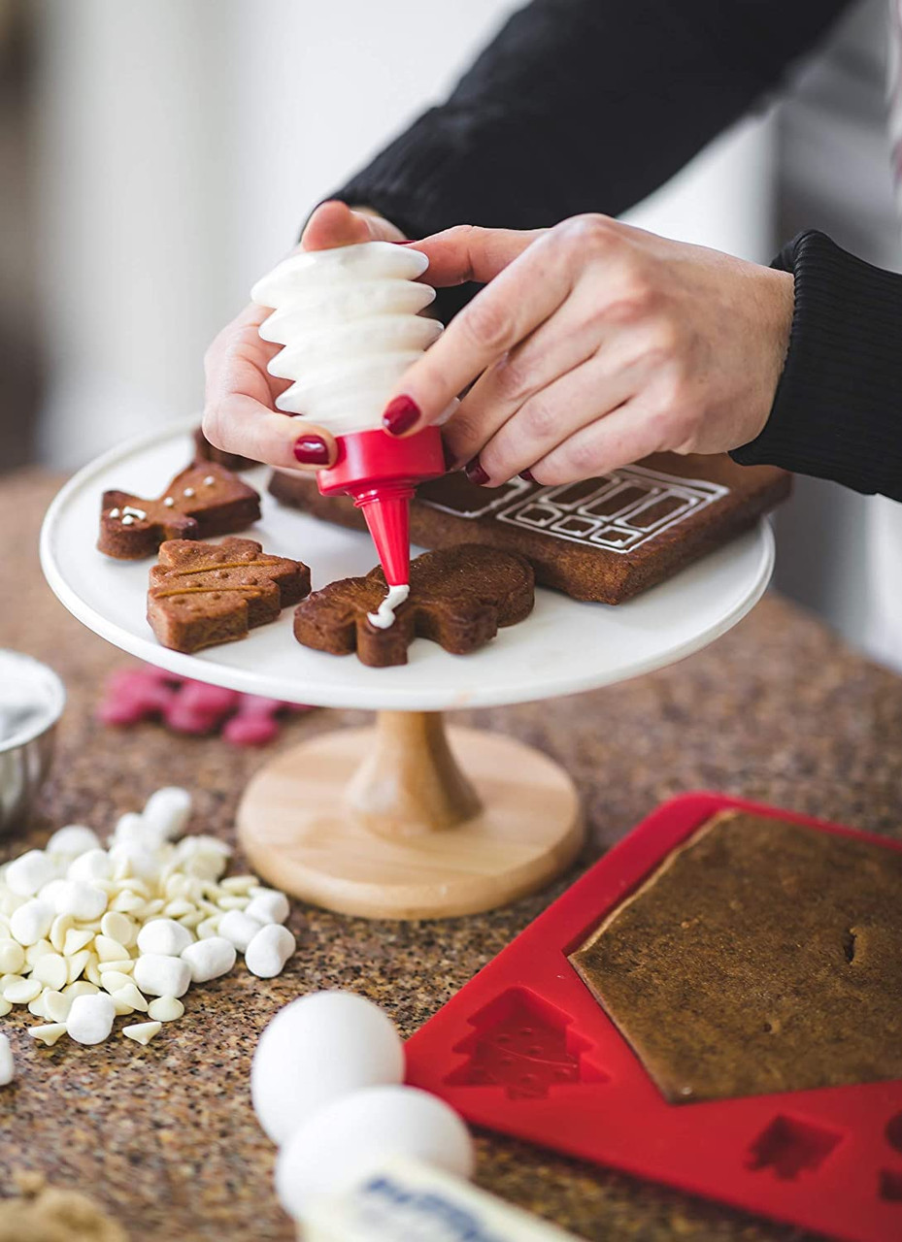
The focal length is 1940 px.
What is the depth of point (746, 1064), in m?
0.654
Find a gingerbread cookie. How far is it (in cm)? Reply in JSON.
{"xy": [583, 517], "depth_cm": 76.5}
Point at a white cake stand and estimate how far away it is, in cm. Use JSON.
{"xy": [399, 768], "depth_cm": 79.7}
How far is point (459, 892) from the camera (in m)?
0.763
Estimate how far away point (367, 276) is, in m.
0.665
